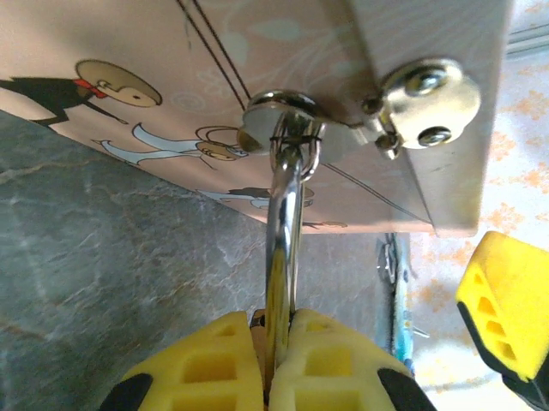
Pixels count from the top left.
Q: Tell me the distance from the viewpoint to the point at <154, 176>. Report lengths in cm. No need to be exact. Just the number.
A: 10
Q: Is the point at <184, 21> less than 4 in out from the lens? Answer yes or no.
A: yes
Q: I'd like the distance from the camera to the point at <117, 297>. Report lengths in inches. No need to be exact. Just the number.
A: 3
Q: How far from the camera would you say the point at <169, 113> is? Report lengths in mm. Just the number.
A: 64
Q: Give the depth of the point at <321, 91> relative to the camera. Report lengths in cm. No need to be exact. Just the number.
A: 5
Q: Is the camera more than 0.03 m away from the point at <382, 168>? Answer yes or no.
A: yes
